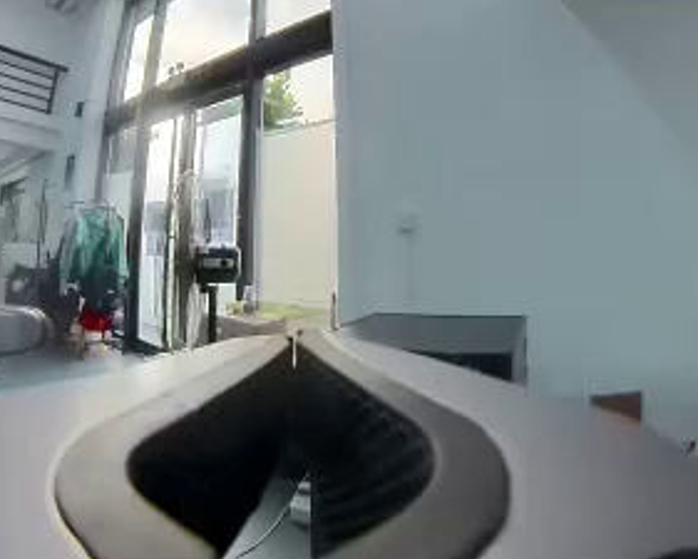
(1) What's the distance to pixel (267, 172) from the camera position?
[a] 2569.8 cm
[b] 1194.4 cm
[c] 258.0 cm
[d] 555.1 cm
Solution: c
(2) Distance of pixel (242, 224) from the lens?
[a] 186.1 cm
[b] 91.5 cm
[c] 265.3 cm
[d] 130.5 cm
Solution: c
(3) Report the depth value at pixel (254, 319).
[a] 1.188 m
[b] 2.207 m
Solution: b
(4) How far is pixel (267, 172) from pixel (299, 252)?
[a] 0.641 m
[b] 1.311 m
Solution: a
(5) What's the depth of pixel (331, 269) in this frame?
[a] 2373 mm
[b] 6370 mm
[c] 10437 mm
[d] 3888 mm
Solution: a
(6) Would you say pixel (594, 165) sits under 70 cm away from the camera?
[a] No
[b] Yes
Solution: a
